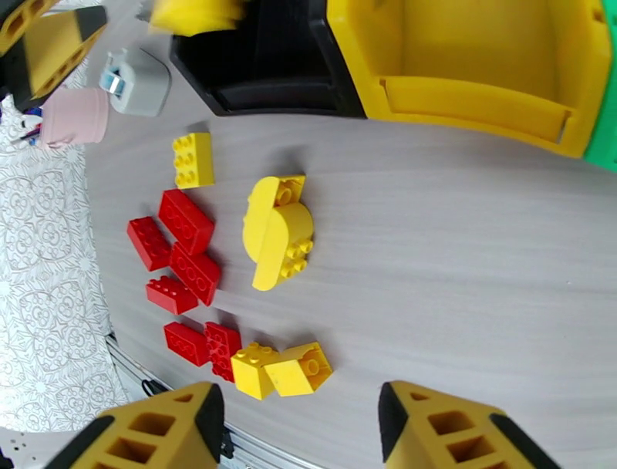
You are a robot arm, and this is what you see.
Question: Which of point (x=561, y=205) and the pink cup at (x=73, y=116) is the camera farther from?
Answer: the pink cup at (x=73, y=116)

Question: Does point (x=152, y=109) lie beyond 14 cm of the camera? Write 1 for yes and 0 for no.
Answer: 1

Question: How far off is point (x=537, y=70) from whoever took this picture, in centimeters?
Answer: ~12.4 cm

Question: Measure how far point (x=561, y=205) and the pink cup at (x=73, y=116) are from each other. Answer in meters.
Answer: ~0.543 m

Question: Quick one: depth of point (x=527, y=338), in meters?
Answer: ~0.162 m

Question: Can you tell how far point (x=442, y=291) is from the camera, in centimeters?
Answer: ~19.1 cm

